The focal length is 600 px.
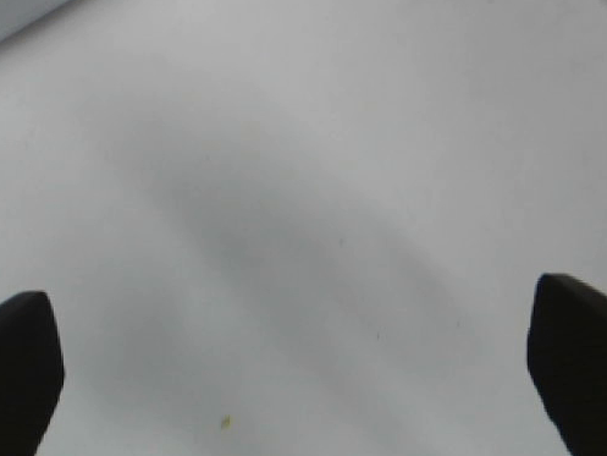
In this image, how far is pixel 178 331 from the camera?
0.816ft

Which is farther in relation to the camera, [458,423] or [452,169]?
[452,169]

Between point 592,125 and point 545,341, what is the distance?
20.5cm

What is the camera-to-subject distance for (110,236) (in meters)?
0.253

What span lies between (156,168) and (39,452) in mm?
121

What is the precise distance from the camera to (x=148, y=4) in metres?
0.278

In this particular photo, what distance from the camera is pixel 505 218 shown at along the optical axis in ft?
0.896

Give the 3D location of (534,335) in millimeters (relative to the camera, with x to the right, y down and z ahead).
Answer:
(47, 22, 124)

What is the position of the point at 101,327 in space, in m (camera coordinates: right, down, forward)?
(-0.082, 0.040, 0.245)

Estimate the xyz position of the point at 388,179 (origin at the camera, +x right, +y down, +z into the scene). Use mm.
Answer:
(38, -22, 271)

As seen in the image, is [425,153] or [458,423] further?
[425,153]

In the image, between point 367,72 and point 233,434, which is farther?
point 367,72

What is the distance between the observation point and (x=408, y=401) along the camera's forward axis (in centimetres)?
25.2

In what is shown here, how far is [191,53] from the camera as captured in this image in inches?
10.83

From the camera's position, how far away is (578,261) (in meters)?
0.272

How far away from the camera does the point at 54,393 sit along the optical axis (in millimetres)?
119

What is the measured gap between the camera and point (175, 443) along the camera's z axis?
240 millimetres

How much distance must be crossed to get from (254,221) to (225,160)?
31 mm

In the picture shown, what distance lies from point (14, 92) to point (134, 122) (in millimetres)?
53

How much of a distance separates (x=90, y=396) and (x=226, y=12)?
0.178 meters

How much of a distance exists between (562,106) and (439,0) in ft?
0.256
